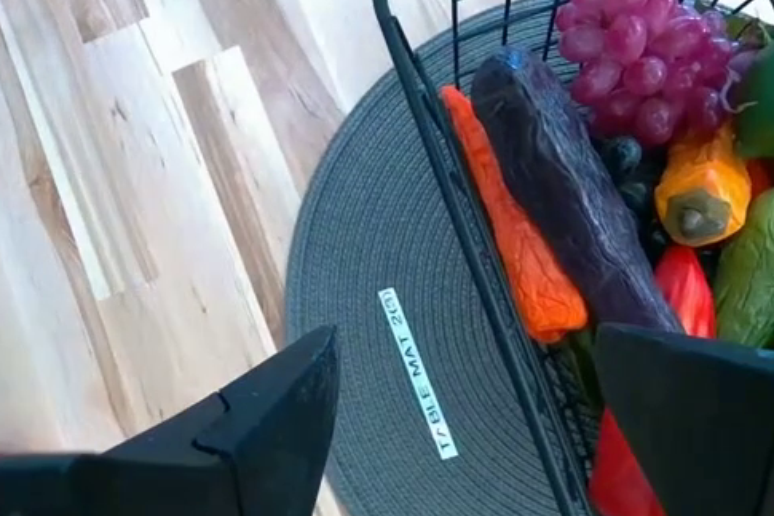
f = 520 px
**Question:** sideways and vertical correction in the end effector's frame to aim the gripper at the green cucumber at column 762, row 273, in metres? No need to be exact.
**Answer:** Go 0.13 m to the right and 0.03 m down.

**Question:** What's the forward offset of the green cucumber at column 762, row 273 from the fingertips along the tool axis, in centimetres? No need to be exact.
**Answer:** 11 cm.

